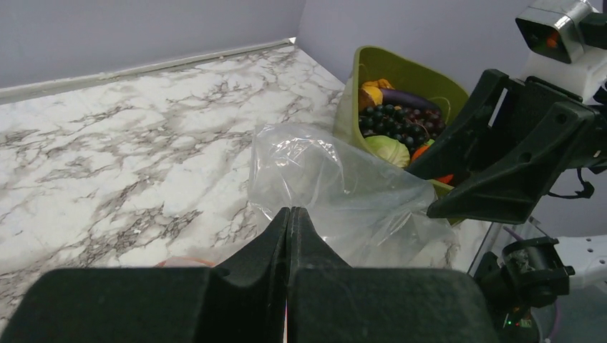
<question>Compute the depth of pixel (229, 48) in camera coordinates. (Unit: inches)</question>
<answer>31.5 in, roughly.</answer>
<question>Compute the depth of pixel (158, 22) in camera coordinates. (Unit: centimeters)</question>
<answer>Roughly 61.3 cm.</answer>
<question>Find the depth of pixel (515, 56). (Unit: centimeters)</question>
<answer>It's roughly 62.9 cm from the lens.</answer>
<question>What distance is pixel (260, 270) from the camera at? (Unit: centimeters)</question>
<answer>Around 7.4 cm.</answer>
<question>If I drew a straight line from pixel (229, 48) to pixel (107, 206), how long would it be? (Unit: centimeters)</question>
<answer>Best guess: 53.0 cm.</answer>
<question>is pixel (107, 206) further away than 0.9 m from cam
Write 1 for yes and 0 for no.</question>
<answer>0</answer>
